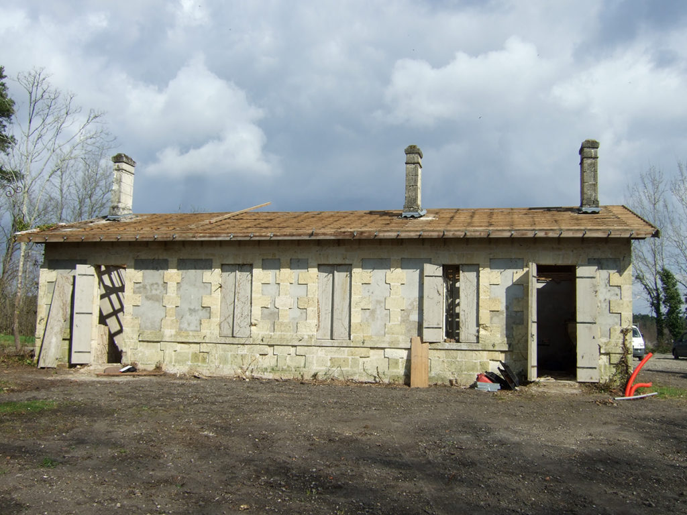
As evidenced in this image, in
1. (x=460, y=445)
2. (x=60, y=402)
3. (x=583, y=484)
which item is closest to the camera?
(x=583, y=484)

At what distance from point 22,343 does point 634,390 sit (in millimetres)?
17432

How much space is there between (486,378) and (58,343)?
926cm

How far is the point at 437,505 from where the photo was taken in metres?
4.52

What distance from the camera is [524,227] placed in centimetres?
1082

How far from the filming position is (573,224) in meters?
11.2

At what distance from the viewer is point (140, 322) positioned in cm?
1255

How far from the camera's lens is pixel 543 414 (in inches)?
330

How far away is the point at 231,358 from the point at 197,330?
38.3 inches

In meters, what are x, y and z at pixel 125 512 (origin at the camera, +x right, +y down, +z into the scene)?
(-1.66, 1.95, 4.35)

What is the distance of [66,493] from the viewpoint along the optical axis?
475cm

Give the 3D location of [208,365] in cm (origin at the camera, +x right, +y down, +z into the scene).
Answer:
(-289, 231, 1218)

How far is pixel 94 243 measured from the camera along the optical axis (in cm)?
1289

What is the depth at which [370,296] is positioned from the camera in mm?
11578

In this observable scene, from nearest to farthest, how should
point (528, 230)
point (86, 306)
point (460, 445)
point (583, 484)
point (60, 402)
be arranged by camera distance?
point (583, 484) → point (460, 445) → point (60, 402) → point (528, 230) → point (86, 306)

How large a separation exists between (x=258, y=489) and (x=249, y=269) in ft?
25.1

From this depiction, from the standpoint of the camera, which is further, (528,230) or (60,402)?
(528,230)

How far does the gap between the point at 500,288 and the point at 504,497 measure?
6747 millimetres

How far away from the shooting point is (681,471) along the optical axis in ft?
18.2

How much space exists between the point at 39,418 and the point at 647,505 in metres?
7.05

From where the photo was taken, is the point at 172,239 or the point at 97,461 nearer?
the point at 97,461

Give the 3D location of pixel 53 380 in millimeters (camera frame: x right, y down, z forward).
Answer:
(-5652, 2398, 11109)

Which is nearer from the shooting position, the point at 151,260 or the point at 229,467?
the point at 229,467
